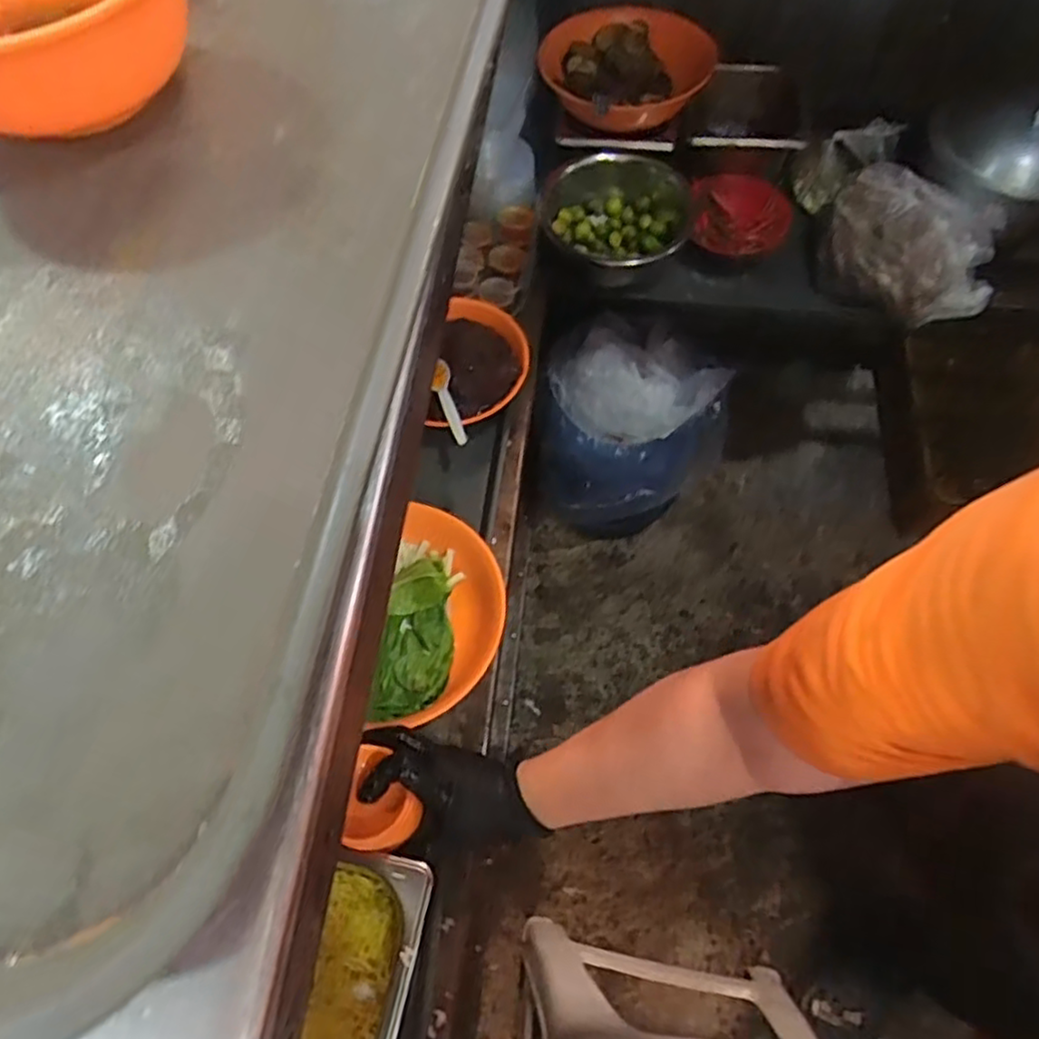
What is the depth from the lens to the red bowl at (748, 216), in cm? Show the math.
Edges: (695, 217), (793, 216)
Physical size parallel to the image plane ≈ 12.7 cm
Size in pixels = sqrt((793 - 695)^2 + (217 - 216)^2) = 98 px
Focal length ≈ 690 px
Depth = focal length * physical size / size in pixels = 690 * 12.7 / 98 = 89.4 cm
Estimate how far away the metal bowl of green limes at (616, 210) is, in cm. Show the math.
Edges: (539, 210), (692, 210)
Physical size parallel to the image plane ≈ 19.7 cm
Size in pixels = 692 - 539 = 153 px
Depth = focal length * physical size / size in pixels = 690 * 19.7 / 153 = 88.8 cm
